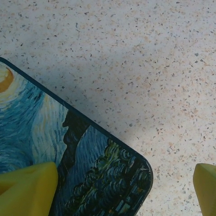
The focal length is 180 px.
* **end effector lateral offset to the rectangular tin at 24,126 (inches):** 2.2 to the left
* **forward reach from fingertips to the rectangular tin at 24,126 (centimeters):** 1.4
